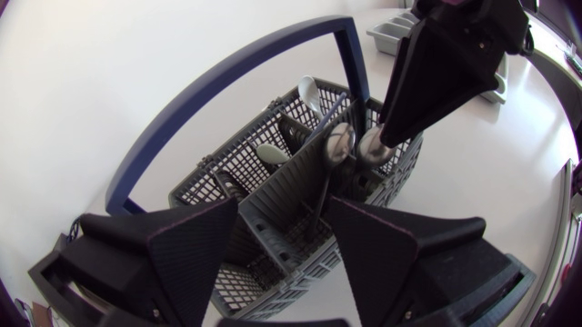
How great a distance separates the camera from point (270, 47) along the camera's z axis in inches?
4.00

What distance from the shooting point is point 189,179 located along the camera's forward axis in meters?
0.20

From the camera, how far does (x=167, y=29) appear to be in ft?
1.43

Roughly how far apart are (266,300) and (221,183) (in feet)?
0.41

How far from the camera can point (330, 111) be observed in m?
0.19

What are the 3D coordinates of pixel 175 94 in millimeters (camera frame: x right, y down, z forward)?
(-323, -161, 547)

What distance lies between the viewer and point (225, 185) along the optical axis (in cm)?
20.2

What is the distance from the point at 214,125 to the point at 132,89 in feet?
0.96

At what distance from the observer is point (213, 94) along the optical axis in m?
0.10

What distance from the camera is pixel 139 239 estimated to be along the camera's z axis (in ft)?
0.13

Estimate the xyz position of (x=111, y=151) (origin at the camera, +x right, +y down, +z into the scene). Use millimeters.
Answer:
(-539, 9, 485)

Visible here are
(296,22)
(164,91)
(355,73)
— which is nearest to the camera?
(355,73)

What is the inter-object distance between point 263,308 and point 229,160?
151 mm

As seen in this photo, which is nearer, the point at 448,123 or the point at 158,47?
the point at 448,123

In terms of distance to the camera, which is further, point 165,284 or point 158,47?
point 158,47

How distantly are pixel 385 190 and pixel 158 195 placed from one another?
1.383 feet

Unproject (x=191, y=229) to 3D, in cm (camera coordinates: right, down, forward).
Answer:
(-3.0, 2.7, 6.0)

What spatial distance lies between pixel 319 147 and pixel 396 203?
13.5 cm

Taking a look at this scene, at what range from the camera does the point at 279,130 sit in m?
0.24

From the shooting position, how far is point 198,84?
94 millimetres

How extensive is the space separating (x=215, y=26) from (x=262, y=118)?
469mm

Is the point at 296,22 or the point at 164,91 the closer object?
the point at 164,91

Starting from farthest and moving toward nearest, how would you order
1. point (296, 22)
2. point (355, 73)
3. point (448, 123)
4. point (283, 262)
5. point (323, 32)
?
point (296, 22) > point (448, 123) > point (355, 73) > point (283, 262) > point (323, 32)
